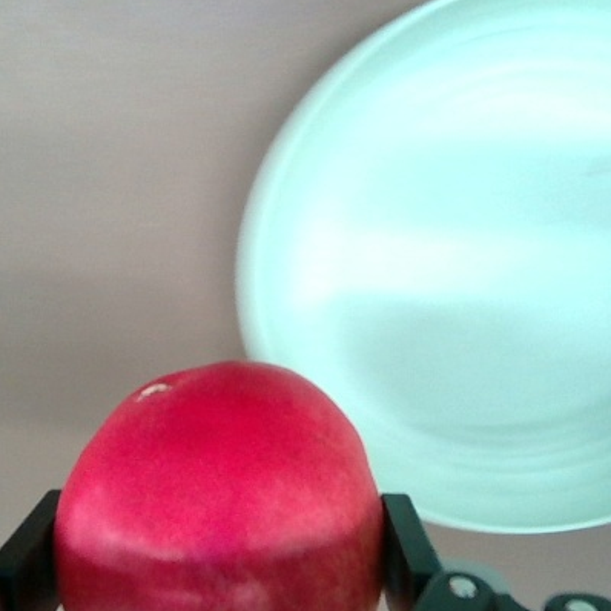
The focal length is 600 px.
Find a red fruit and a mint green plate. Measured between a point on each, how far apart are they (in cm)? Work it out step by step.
Red fruit: at (220, 516), depth ≈ 11.0 cm
Mint green plate: at (515, 249), depth ≈ 24.7 cm
Offset in the image plane ≈ 12.6 cm
Depth offset = 24.7 - 11.0 = 13.7 cm
Distance = √(offset in the image plane² + depth offset²) = √(12.6² + 13.7²) = 18.6 cm
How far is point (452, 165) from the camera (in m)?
0.238
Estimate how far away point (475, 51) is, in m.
0.221
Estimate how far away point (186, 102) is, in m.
0.246
